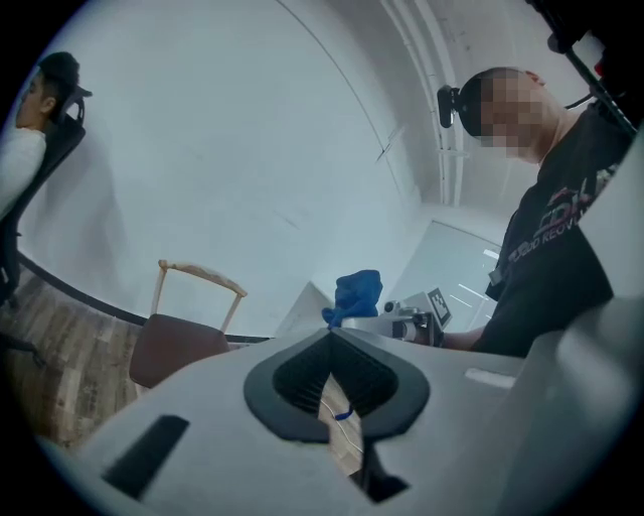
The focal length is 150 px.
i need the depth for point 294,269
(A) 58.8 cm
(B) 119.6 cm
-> B
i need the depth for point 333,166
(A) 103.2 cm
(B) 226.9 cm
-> A
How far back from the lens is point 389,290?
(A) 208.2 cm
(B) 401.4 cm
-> A
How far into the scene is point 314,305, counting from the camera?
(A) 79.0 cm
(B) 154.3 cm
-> B
